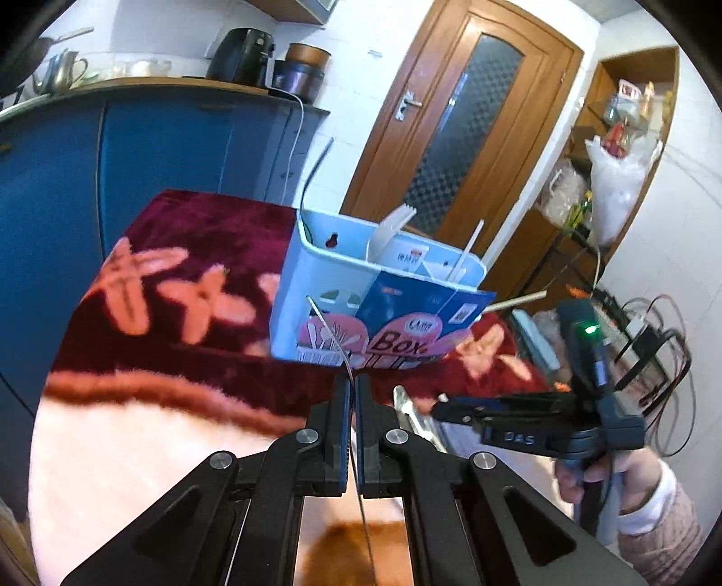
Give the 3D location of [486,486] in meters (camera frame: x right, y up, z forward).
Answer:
(0.033, -0.045, 0.054)

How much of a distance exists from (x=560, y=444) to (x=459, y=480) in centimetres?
11.4

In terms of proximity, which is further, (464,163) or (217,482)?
(464,163)

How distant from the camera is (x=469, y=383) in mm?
285

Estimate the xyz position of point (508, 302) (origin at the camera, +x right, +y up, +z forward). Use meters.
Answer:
(0.153, 0.006, 0.249)

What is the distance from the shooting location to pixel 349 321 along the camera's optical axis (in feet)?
0.653

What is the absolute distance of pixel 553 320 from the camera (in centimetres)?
60.8

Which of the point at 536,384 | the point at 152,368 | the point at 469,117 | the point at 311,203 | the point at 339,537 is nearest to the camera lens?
the point at 339,537

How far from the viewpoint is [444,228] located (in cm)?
148.2

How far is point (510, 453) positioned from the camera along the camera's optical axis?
0.224 metres

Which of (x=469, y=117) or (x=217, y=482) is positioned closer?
(x=217, y=482)

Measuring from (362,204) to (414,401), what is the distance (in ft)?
4.703

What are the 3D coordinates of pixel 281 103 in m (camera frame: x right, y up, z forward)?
(-0.281, 0.785, 0.825)

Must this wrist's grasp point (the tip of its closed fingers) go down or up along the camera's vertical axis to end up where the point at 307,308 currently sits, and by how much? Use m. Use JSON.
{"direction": "up", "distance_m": 0.035}

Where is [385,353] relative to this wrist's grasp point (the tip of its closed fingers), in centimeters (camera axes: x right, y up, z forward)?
(2.7, -0.5, 11.0)

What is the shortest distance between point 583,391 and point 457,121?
1.489m

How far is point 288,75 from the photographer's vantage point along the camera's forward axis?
0.940m

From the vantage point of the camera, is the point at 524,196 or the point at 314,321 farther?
the point at 524,196

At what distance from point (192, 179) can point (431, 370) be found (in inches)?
31.13

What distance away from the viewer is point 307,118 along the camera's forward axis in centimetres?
110.6

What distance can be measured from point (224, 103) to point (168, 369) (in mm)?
771

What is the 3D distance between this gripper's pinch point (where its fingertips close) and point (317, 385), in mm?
97

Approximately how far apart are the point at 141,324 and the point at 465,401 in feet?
0.960

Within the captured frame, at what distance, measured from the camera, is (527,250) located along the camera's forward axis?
108.6 centimetres

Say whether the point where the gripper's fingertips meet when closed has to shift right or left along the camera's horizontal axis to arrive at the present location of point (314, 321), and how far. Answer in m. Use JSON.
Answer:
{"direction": "left", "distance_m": 0.029}

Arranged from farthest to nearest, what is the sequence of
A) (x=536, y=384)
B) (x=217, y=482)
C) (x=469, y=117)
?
(x=469, y=117)
(x=536, y=384)
(x=217, y=482)

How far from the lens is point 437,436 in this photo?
0.705 feet
